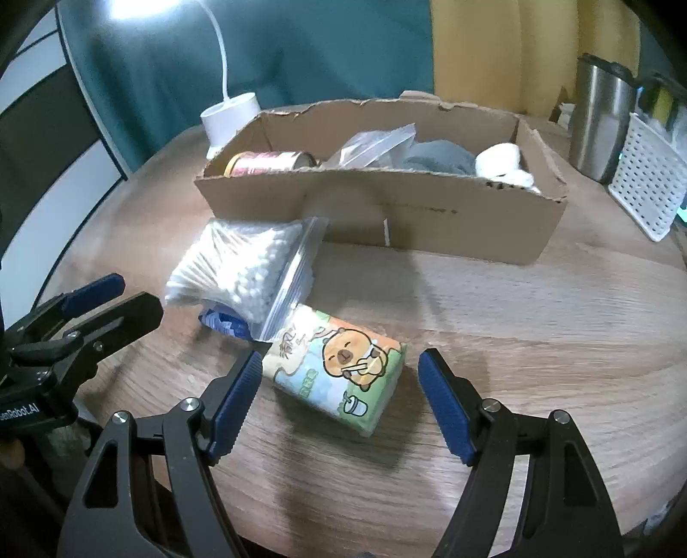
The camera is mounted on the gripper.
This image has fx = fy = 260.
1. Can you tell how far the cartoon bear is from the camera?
11.3 cm
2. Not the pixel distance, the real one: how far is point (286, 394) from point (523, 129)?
26.1 cm
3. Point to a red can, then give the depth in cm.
(265, 163), 17.2 cm
